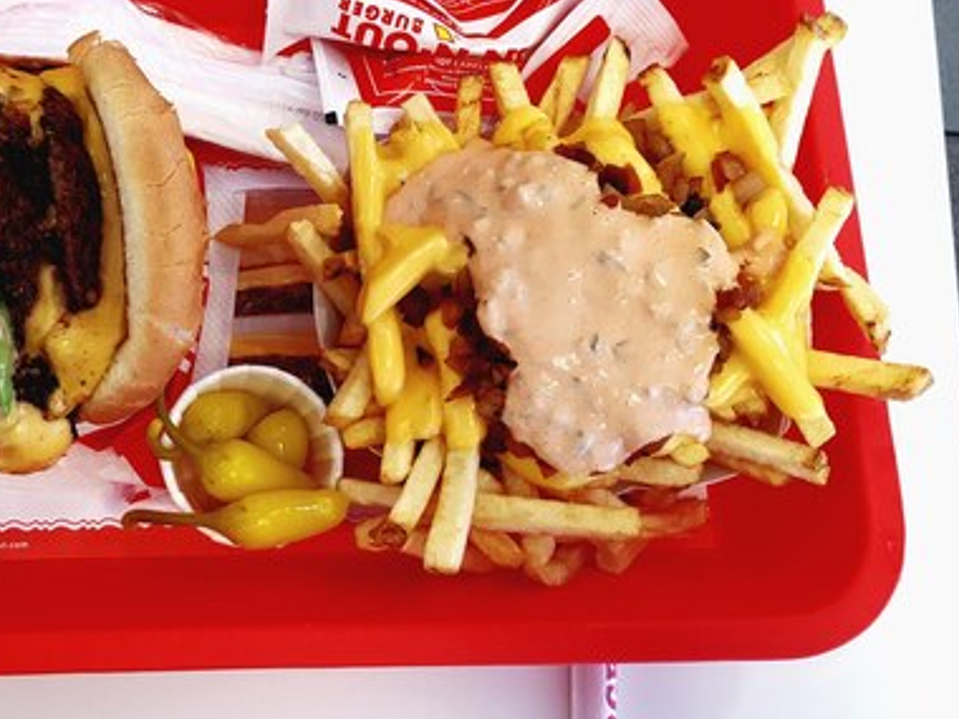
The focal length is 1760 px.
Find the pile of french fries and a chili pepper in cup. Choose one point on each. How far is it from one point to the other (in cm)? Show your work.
Pile of french fries: at (649, 172), depth ≈ 51.0 cm
Chili pepper in cup: at (261, 518), depth ≈ 51.8 cm
Difference across the image ≈ 15.1 cm
Depth difference = 51.8 − 51.0 = 0.8 cm
Distance = √(difference across the image² + depth difference²) = √(15.1² + 0.8²) = 15.1 cm
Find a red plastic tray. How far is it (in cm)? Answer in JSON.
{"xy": [319, 589], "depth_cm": 54.5}
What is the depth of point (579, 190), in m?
0.486
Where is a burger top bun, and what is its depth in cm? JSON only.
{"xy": [147, 230], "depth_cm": 48.4}
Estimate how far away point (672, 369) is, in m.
0.482
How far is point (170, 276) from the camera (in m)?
0.486
